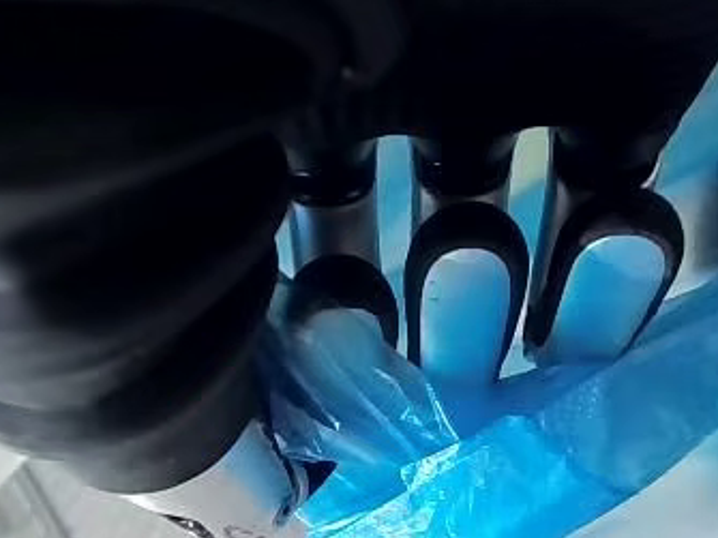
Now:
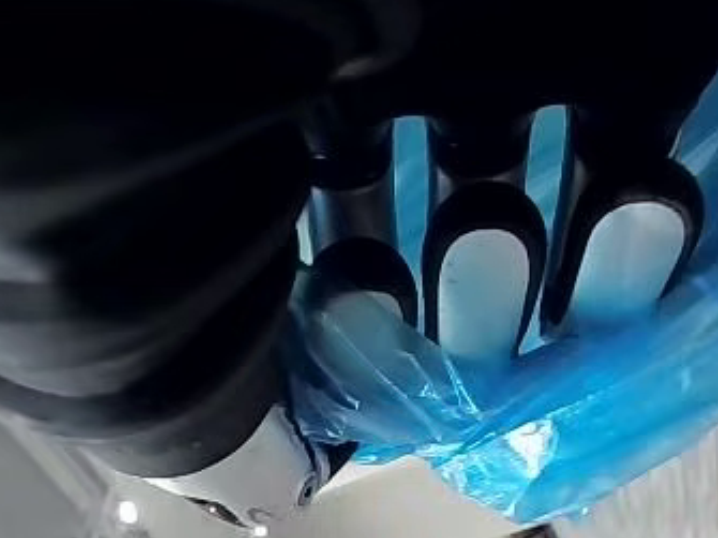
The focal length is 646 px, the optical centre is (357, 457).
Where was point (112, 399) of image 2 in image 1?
on the gripper
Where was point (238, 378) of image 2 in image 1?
on the gripper
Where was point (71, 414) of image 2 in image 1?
on the gripper
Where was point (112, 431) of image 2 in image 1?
on the gripper
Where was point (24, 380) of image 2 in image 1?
on the gripper
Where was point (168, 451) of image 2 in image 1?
on the gripper
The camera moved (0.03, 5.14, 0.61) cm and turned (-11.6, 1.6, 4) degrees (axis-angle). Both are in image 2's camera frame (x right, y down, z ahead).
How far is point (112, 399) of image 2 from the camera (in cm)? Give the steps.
In image 1: it moves with the camera, so can't triangulate
Depth by eye: about 6.7 cm
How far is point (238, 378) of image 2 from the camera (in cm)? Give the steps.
In image 1: it moves with the camera, so can't triangulate
Depth by eye: about 7.6 cm
